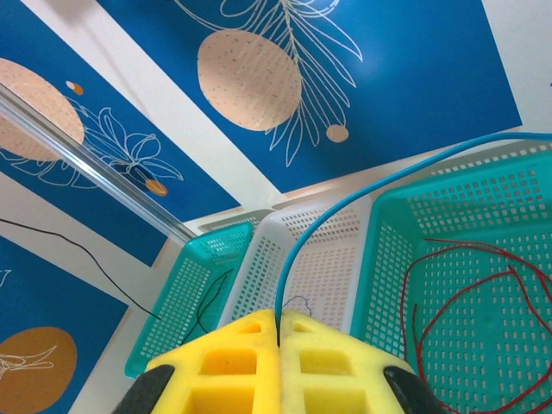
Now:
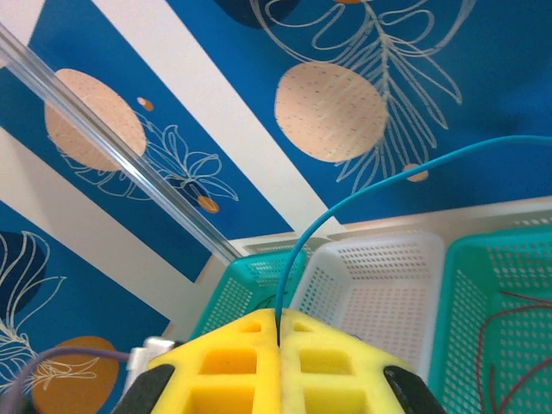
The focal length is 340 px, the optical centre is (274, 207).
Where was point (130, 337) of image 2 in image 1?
[87, 325]
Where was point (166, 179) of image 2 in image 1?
[111, 166]
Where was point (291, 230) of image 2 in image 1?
[239, 205]
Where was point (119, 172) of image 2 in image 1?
[60, 162]
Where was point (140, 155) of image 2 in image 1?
[80, 143]
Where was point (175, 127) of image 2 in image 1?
[109, 109]
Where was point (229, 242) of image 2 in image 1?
[184, 224]
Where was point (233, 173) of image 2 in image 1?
[173, 152]
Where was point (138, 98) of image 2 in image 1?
[66, 82]
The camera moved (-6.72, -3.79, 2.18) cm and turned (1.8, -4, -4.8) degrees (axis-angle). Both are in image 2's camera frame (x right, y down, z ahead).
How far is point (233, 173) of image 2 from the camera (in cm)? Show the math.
Same point in image 1: (173, 152)
Lens distortion: small
Without the rotation = (173, 152) rotated by (-1.8, 4, 4.8) degrees = (203, 157)
Parallax in x = 203 - 233 = -30 px
Pixels from centre = 203 - 274 = -71 px
Depth = (focal length × move right - pixels from centre × move ahead) / parallax = (340 × (-6.72) - (-71) × 2.18) / (-30) = (-2284.8 - (-154.78)) / (-30) = -2130.02 / (-30) = 71.0 cm
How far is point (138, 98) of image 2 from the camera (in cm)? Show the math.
Same point in image 1: (66, 82)
Lens distortion: small
Without the rotation = (66, 82) rotated by (-1.8, 4, 4.8) degrees = (109, 83)
Parallax in x = 109 - 138 = -29 px
Pixels from centre = 109 - 274 = -165 px
Depth = (focal length × move right - pixels from centre × move ahead) / parallax = (340 × (-6.72) - (-165) × 2.18) / (-29) = (-2284.8 - (-359.7)) / (-29) = -1925.1 / (-29) = 66.4 cm
